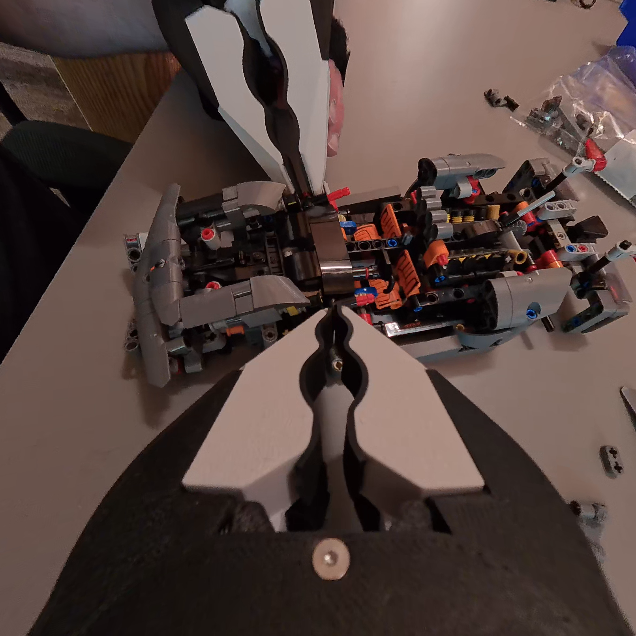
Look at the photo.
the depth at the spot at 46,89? 144.1 cm
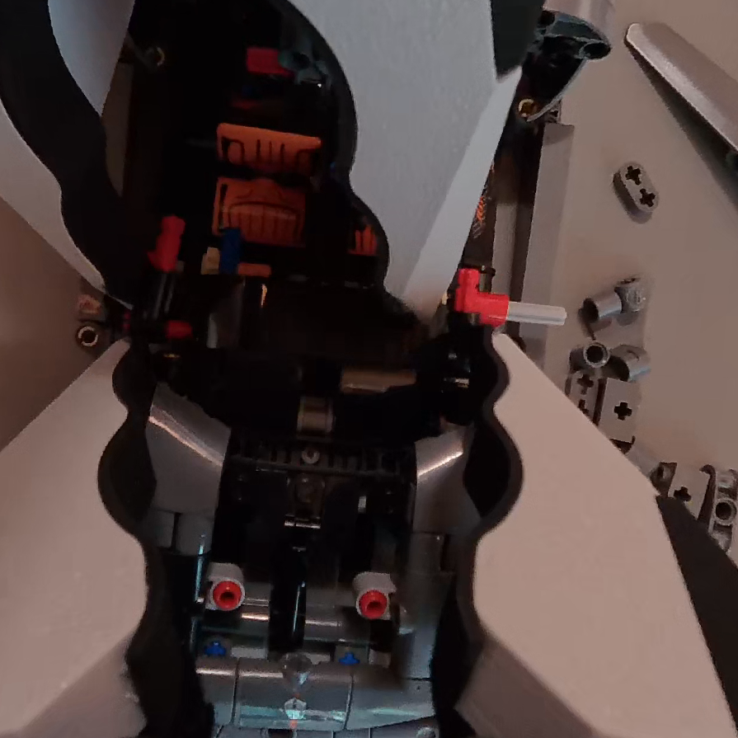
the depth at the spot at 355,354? 14.3 cm
